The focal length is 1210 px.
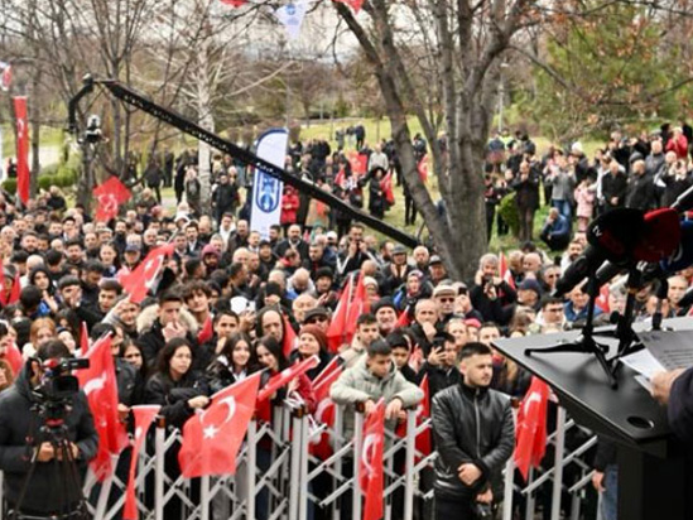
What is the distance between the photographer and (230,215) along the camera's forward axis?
34.0 metres

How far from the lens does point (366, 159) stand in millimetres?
37009

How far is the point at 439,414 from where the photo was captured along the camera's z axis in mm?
8547

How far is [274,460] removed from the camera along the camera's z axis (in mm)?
9899

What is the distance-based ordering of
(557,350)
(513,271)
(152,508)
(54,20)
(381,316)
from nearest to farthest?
(557,350) → (152,508) → (381,316) → (513,271) → (54,20)

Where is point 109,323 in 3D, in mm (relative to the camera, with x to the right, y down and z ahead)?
(-2193, 592, 11122)

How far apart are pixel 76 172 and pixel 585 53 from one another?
1009 inches

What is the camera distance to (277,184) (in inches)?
774

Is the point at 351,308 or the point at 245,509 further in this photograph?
the point at 351,308

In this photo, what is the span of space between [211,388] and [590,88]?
14959 mm

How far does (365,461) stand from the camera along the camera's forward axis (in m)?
9.78

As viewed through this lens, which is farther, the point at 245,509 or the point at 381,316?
the point at 381,316

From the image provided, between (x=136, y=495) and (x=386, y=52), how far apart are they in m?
12.0

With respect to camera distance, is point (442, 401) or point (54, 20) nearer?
point (442, 401)

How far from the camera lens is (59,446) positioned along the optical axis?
7.15 meters

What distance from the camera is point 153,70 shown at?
40.6m

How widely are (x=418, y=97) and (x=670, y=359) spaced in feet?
57.3

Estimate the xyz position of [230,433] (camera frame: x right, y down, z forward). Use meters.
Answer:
(-0.87, 1.30, 9.11)

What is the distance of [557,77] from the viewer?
19777mm

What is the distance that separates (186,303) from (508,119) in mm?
47844

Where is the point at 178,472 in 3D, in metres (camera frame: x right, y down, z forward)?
(-1.33, 1.68, 9.59)

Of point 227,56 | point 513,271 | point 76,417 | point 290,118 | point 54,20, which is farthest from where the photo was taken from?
point 290,118

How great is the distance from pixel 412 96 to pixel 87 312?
8663mm
